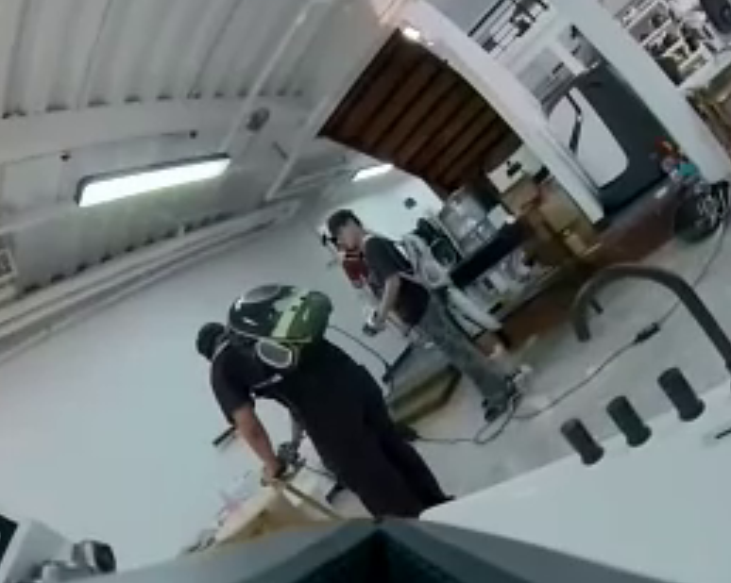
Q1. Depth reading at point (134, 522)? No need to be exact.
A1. 2.4 m

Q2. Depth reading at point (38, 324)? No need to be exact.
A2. 2.7 m

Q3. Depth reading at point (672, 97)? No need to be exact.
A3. 2.2 m

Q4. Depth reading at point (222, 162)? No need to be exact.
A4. 2.9 m

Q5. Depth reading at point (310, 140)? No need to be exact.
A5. 3.7 m

